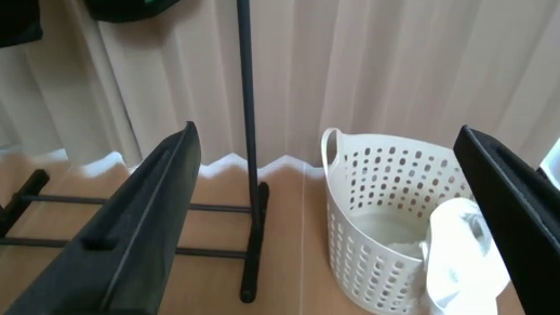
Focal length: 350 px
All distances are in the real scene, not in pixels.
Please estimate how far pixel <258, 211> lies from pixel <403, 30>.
~63.7 cm
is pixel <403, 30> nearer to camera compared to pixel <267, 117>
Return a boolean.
true
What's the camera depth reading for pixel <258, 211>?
Looks like 101.2 cm.
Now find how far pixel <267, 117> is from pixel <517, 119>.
80.1 cm
